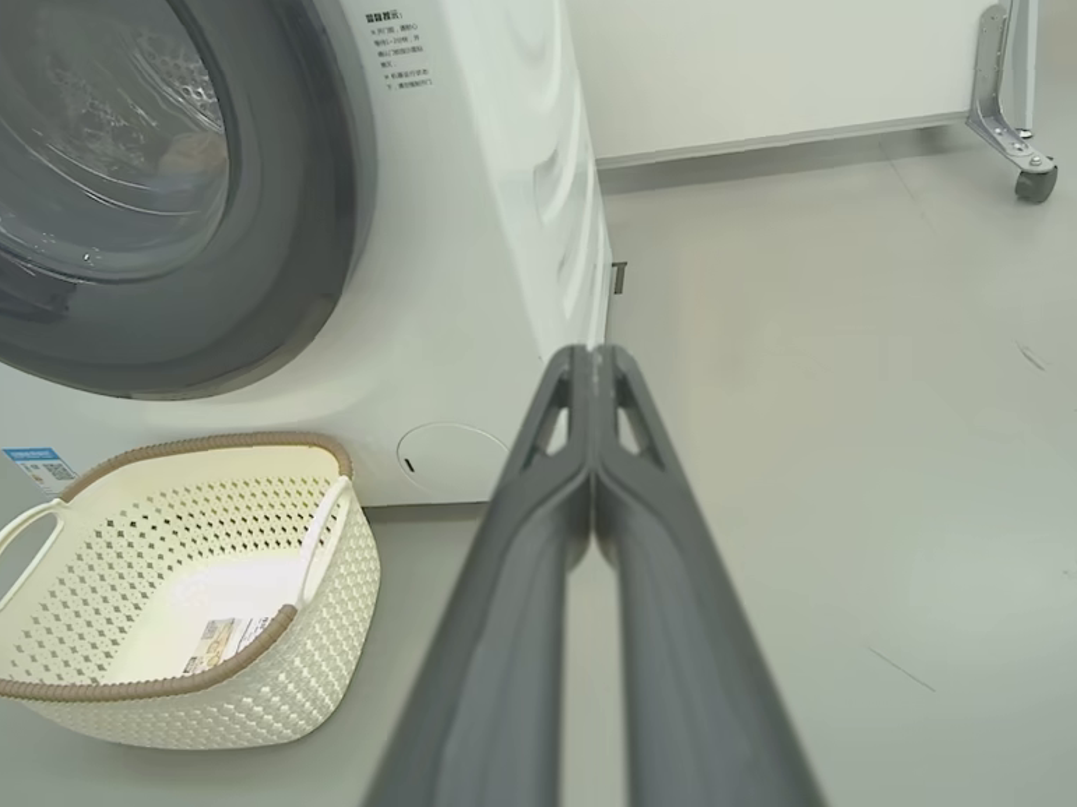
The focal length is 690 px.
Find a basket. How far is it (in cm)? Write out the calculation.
Location: (171, 634)
Endpoints: (164, 444), (164, 747)
Span in pixels = 747 - 444 = 303 px
True span: about 25.7 cm
Distance = focal length * true span / span in pixels = 690 * 25.7 / 303 = 58.5 cm
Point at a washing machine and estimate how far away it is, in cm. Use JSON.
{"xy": [127, 55], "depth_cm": 46.3}
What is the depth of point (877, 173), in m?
1.113
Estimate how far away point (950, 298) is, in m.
0.835
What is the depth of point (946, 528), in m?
0.593
